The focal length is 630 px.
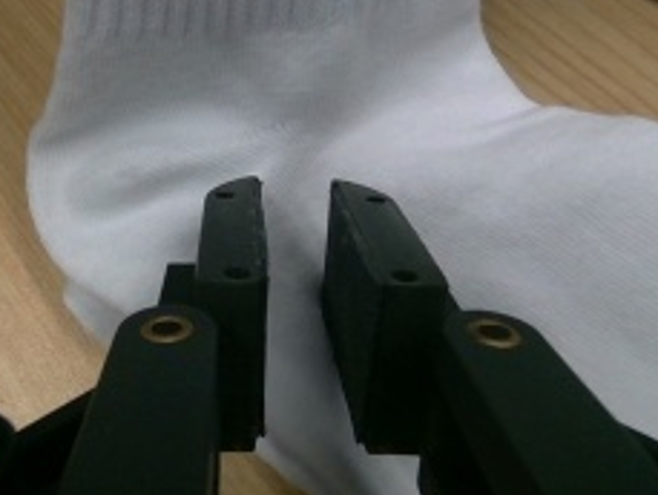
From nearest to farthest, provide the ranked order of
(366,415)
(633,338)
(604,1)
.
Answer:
(366,415), (633,338), (604,1)

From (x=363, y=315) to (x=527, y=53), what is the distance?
8.9 centimetres

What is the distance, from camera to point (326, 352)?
9.5 cm

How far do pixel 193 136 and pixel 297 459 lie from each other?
55mm

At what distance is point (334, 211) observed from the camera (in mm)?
94

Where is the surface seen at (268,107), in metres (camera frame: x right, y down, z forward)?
(-0.011, -0.025, 0.110)

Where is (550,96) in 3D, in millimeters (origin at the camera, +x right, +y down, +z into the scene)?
(45, -31, 135)

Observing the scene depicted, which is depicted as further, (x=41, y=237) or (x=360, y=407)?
(x=41, y=237)

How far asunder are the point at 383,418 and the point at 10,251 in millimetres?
80

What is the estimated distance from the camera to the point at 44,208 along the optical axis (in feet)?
0.342

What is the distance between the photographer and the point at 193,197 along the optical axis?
0.102 meters

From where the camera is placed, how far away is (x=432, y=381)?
0.077 meters

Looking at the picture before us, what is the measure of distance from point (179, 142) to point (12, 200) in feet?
0.137

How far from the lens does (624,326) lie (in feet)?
0.331

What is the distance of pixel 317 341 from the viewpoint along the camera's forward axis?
3.78 inches

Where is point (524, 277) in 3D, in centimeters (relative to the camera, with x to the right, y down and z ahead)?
(3.0, 0.5, 10.3)

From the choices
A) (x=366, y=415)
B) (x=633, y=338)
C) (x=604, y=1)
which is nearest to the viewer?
(x=366, y=415)

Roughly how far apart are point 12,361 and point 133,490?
0.072m

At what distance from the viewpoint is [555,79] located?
0.139 m

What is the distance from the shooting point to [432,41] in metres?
0.121

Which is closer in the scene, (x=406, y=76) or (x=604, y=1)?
(x=406, y=76)

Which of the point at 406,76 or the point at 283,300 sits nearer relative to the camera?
the point at 283,300
